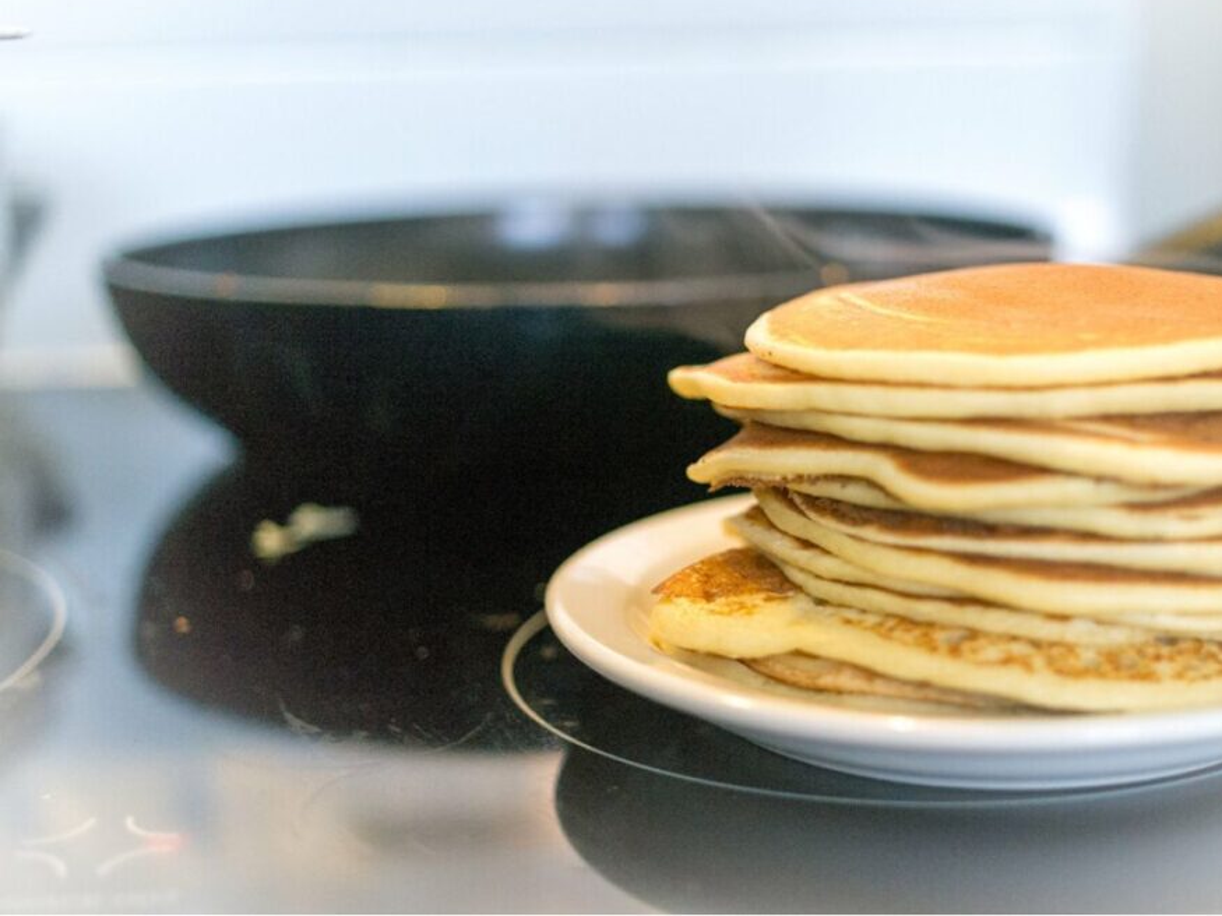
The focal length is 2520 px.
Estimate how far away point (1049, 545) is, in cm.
49.1
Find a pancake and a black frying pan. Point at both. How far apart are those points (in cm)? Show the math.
Pancake: at (1048, 402), depth ≈ 48.8 cm
Black frying pan: at (497, 330), depth ≈ 69.2 cm
Offset across the image ≈ 12.6 cm
Depth offset = 69.2 − 48.8 = 20.4 cm
Distance = √(offset across the image² + depth offset²) = √(12.6² + 20.4²) = 24.0 cm
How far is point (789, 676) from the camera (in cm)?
51.2
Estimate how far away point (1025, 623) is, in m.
0.497
